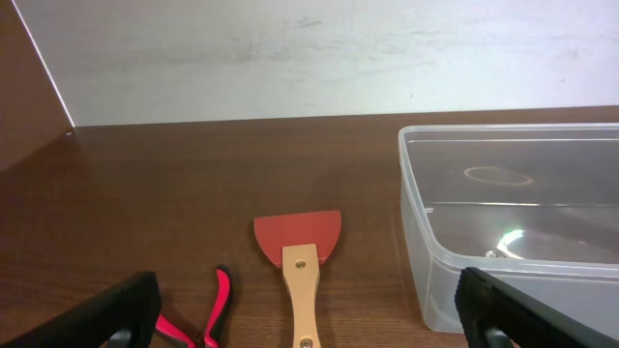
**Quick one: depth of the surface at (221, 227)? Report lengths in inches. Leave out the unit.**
15

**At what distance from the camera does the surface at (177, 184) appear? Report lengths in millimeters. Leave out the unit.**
458

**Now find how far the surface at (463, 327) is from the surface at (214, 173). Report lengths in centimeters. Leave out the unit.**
43

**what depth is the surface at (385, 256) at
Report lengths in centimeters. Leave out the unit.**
32

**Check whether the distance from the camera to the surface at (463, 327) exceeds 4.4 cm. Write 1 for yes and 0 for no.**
1

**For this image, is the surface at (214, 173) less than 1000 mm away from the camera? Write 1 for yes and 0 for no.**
1

